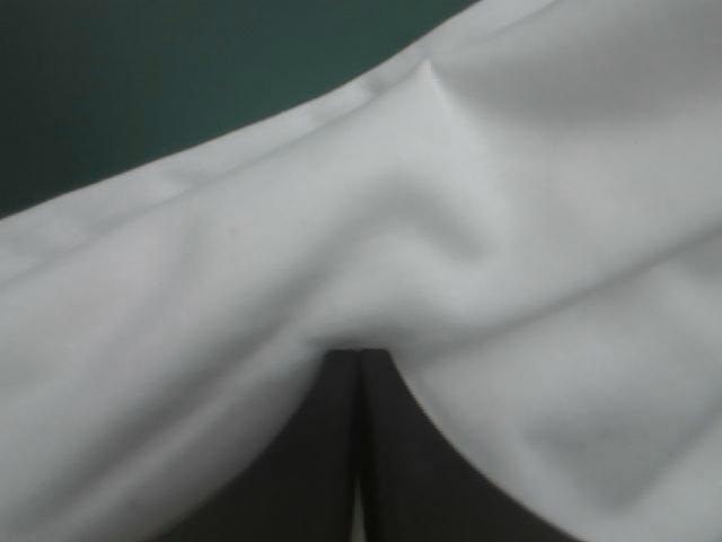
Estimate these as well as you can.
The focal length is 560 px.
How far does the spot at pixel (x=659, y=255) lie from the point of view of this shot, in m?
0.129
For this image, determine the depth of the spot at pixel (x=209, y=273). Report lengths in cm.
11.0
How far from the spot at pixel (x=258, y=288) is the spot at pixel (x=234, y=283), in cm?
0.5
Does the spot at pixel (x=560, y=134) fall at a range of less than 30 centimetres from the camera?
Yes.
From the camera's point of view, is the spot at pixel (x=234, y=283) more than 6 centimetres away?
Yes.
